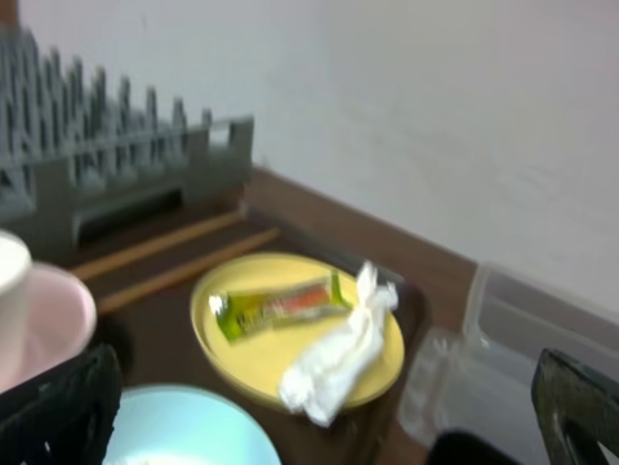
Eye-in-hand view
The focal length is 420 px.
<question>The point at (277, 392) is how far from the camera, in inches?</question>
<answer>Approximately 11.3 inches.</answer>
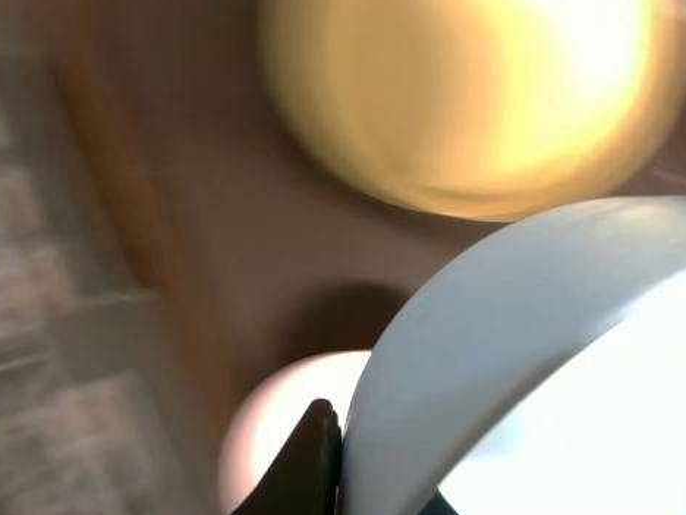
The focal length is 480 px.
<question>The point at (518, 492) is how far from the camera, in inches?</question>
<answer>Approximately 4.5 inches.</answer>
